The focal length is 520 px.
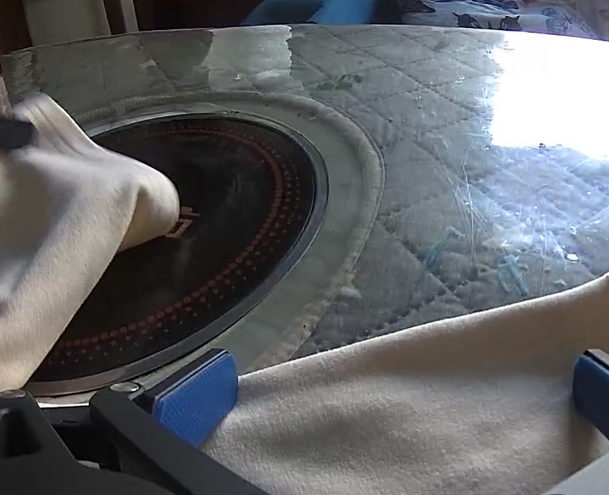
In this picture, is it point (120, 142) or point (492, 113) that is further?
point (120, 142)

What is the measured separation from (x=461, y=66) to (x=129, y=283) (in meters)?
0.29

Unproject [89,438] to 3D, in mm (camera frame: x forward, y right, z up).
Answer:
(86, -41, -35)

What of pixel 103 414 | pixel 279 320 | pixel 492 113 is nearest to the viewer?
pixel 103 414

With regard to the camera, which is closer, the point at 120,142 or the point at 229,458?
the point at 229,458

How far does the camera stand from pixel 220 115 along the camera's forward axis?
1.156 feet

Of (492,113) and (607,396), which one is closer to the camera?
(607,396)

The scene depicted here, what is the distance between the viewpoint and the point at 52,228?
0.673 ft

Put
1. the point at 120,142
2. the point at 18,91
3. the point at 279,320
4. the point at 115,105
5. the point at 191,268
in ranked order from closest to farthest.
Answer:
the point at 279,320 < the point at 191,268 < the point at 120,142 < the point at 115,105 < the point at 18,91

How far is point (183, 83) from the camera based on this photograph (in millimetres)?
414

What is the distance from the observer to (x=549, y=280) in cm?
18.3

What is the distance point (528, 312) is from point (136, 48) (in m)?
0.53

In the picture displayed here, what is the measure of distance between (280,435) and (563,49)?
1.329 ft

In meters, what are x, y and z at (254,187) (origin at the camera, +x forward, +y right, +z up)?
(0.270, -0.026, 0.031)

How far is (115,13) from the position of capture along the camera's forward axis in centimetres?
221.6

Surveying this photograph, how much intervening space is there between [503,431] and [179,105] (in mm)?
330

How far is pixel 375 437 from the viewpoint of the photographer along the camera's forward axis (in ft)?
0.44

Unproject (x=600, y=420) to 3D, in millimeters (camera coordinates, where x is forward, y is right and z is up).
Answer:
(105, 69, -43)

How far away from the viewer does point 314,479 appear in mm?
123

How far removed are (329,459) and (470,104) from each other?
255 mm

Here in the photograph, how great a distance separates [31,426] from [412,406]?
0.10m

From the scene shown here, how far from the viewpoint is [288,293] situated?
20.2 cm

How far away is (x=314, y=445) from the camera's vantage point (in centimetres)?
13.6
